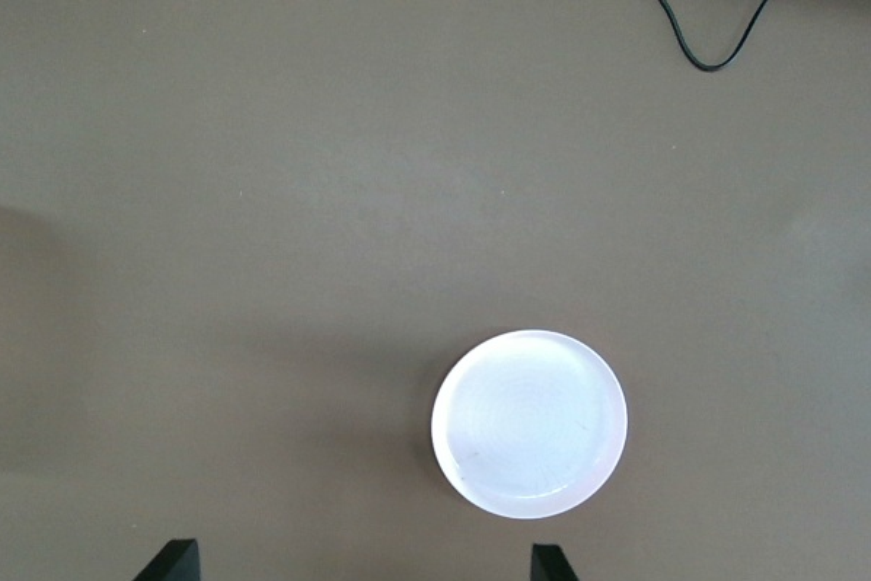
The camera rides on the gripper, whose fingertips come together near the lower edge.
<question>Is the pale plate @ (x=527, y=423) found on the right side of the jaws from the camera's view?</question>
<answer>Yes</answer>
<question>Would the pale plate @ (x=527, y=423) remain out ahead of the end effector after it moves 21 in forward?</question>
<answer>No</answer>
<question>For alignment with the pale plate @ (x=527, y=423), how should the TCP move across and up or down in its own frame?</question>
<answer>5.1 in to the right, then 2.1 in down</answer>
